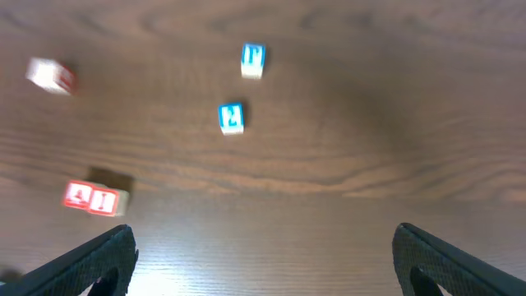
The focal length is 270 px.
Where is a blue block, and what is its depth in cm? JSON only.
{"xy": [231, 110], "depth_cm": 34.3}
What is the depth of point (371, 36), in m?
0.408
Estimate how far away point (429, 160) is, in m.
0.377
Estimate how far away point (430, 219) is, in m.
0.363
